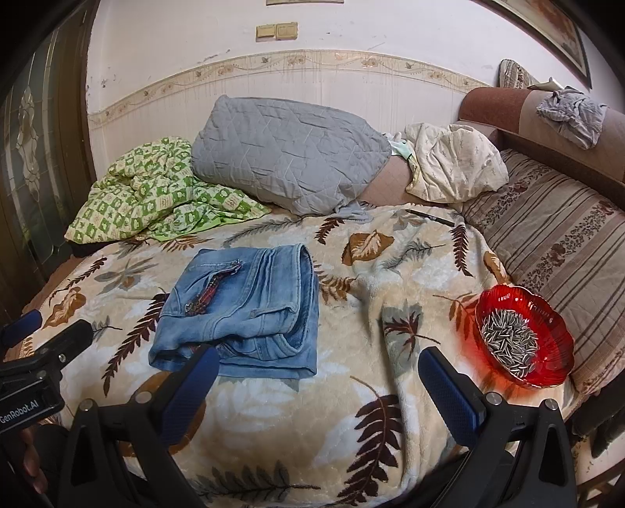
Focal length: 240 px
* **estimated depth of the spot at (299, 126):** 59.9 centimetres
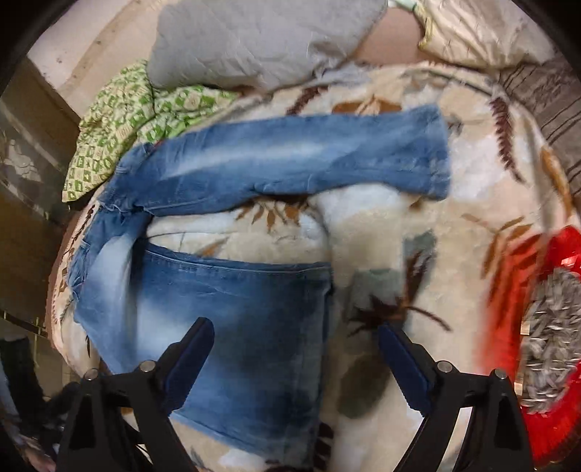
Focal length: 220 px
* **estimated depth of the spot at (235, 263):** 20.1 centimetres
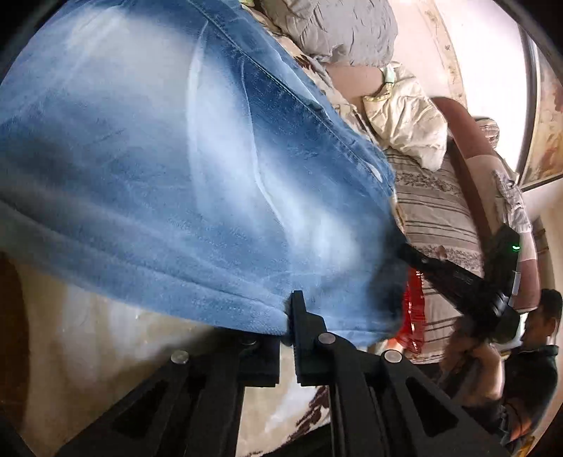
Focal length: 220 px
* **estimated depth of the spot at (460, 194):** 55.5 centimetres
